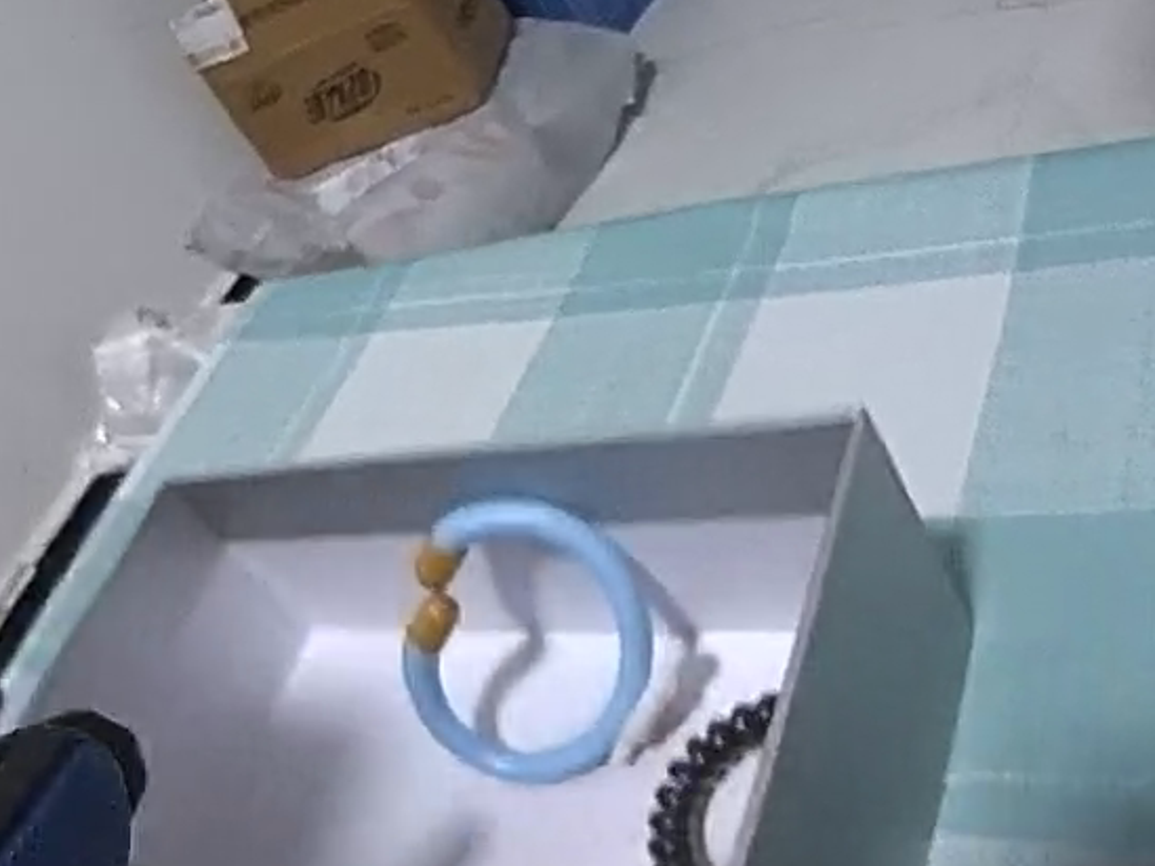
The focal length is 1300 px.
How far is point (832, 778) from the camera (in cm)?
18.2
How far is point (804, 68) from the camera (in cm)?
128.1
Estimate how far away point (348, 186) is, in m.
1.25
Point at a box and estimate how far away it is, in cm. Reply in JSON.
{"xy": [346, 24], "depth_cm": 117.6}
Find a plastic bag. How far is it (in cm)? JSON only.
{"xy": [487, 175], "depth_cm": 119.5}
